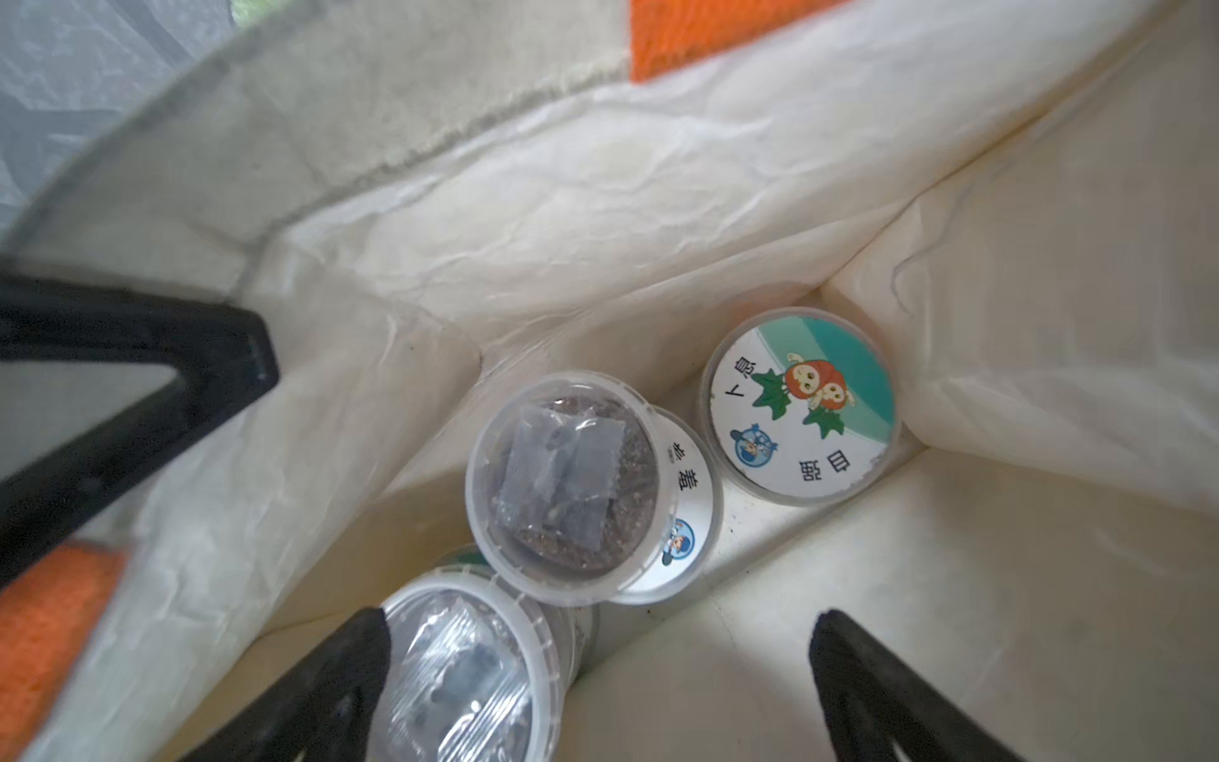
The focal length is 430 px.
- What's the grasp width for the green-pictured lid? A rough figure will do.
- 82 millimetres.
